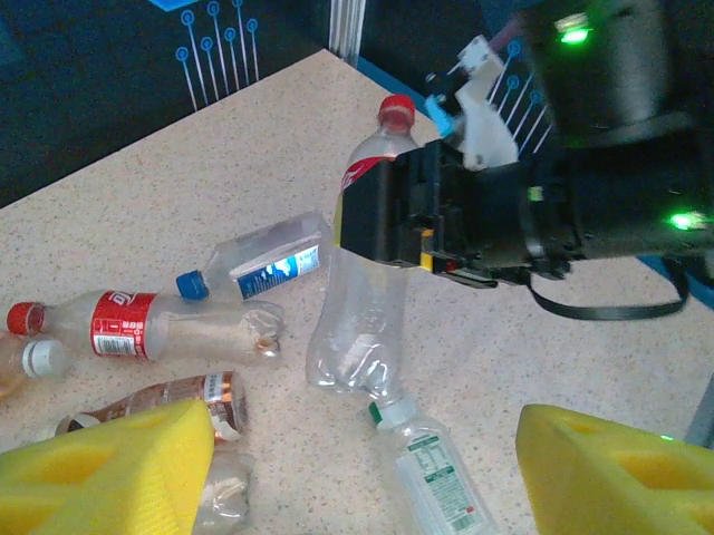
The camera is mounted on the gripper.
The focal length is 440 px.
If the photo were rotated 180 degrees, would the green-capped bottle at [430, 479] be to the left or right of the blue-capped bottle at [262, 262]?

left

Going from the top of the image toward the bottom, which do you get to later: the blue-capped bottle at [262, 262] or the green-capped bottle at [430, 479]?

the green-capped bottle

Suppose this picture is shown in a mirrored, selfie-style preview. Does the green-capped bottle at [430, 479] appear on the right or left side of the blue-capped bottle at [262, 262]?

left

